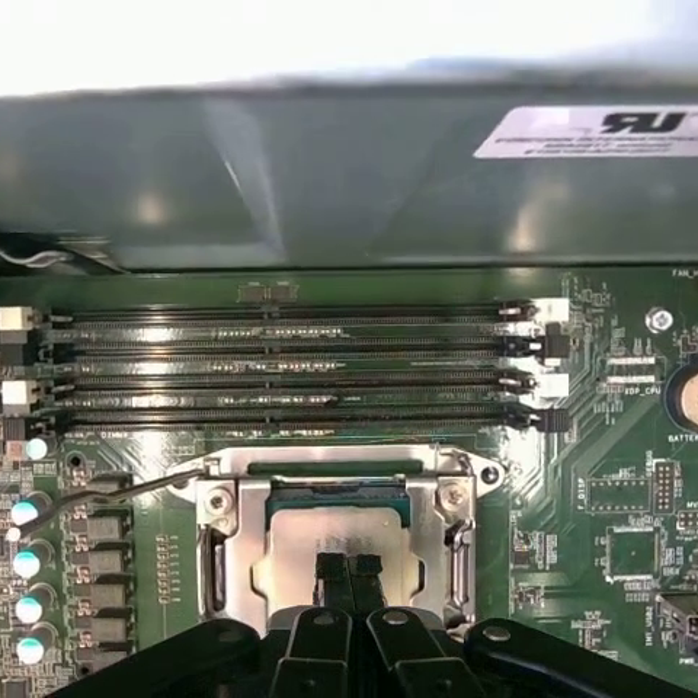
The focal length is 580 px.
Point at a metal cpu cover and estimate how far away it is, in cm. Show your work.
Pixel: (278, 505)
Edges: (200, 541), (476, 533)
Size in the image = √((476 − 200)² + (541 − 533)²) = 276 px
Physical size ≈ 8.2 cm
Distance from the camera = focal length × physical size ÷ size in the image = 580 × 8.2 ÷ 276 = 17.2 cm
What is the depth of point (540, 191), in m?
0.089
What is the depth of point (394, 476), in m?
0.171
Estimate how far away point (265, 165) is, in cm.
7.7
